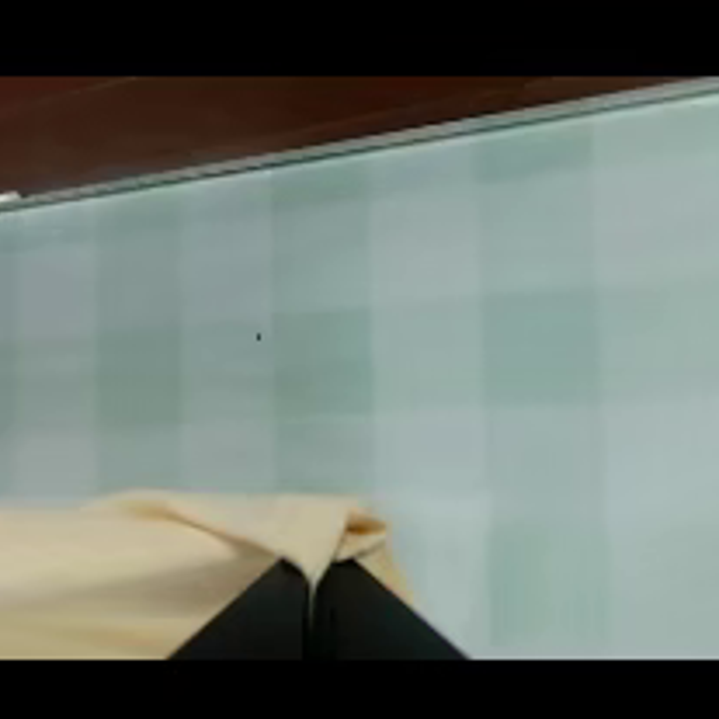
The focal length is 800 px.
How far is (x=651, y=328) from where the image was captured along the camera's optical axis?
0.880 feet

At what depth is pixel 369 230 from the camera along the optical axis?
29.7 cm

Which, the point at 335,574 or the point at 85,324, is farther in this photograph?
the point at 85,324

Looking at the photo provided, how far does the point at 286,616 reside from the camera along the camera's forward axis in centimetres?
14.5

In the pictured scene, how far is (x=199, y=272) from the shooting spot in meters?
0.313

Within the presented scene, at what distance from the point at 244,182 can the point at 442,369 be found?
0.351 feet

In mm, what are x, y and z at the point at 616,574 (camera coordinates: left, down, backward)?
(-83, 70, -261)

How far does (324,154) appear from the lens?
0.307 metres

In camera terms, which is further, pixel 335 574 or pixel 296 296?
pixel 296 296

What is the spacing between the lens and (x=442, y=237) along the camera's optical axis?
290 millimetres

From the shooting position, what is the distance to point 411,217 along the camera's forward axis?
0.293m

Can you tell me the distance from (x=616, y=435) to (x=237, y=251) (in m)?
0.153

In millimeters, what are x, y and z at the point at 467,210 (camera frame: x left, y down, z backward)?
(-38, -53, -288)

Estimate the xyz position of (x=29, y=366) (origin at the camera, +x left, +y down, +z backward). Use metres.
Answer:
(0.139, 0.003, -0.328)

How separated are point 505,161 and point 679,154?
0.180ft

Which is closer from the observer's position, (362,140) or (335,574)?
(335,574)

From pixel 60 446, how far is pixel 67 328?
0.049 metres

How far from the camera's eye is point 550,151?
0.283m

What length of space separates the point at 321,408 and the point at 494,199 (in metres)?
0.096

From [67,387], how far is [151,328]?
4.5 cm

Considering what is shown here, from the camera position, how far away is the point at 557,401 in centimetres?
27.3
